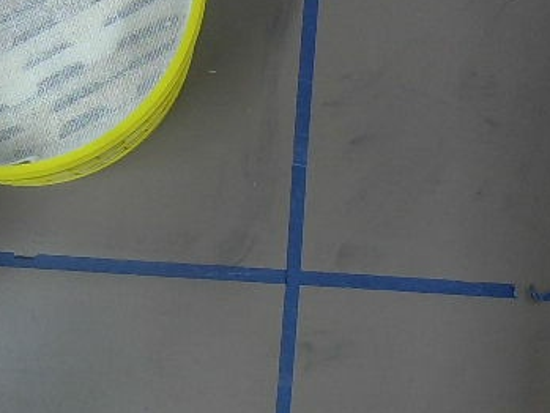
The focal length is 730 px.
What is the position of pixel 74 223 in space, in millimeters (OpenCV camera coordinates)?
(-135, 11, 484)

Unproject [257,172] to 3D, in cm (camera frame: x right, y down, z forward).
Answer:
(-1.2, -2.3, 49.7)

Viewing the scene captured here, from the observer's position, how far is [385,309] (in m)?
0.51

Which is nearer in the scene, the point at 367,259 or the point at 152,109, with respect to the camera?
the point at 152,109

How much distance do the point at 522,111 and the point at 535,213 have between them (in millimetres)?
71

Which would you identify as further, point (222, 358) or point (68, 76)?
point (222, 358)

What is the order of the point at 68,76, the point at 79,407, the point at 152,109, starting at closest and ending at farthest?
the point at 152,109 < the point at 68,76 < the point at 79,407

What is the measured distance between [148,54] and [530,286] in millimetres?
304

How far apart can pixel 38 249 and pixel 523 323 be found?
337 mm

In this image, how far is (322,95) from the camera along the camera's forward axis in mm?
501

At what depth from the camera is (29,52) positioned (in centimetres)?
39.6

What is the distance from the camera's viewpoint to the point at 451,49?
51.0 cm

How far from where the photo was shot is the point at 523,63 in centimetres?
51.5

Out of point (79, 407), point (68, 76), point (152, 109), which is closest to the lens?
point (152, 109)

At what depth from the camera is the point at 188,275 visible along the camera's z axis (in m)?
0.49

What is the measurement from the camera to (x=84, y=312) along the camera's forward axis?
0.48m

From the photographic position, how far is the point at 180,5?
40.3cm

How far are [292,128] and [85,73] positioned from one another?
155mm

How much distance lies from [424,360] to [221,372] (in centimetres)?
14.0

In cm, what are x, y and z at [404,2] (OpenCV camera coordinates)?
(8.7, -13.9, 50.7)

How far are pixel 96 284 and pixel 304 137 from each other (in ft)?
0.57

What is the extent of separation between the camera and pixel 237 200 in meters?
0.49

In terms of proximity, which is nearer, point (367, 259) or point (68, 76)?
point (68, 76)
